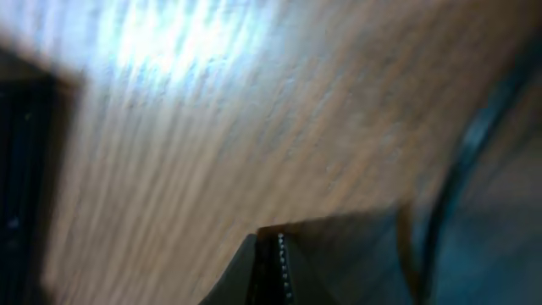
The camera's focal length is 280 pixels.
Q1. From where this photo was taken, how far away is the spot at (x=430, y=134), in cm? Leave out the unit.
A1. 7.4

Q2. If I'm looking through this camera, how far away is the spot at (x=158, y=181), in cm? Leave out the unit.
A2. 9.6

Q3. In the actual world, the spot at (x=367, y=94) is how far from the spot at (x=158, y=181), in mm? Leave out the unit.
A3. 74

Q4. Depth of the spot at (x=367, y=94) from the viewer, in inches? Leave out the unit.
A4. 2.9

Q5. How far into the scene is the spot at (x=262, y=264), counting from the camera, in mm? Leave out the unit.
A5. 88

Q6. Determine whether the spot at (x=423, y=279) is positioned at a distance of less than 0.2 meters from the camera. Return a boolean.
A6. true

